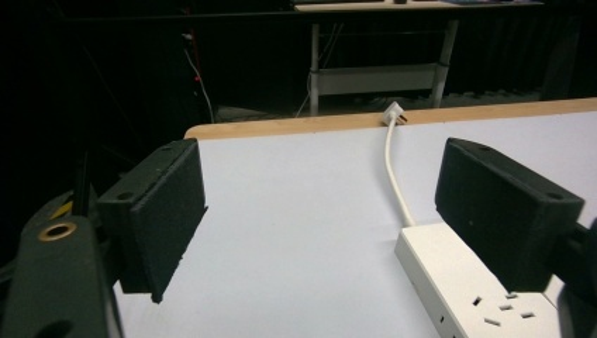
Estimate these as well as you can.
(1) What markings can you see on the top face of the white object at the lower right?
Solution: It has small dark slots arranged as socket openings.
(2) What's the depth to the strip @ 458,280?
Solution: Somewhere near 205 mm.
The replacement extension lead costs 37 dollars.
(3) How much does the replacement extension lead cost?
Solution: 37 dollars
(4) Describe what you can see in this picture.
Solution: Between two dark gripper jaws there is a pale tabletop with a wooden edge, a white power strip lying on the right with its cord and plug stretching to the far edge, and a dark background with a pale frame.
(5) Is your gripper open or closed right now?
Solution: My gripper is open, with a wide gap between its two dark jaws.
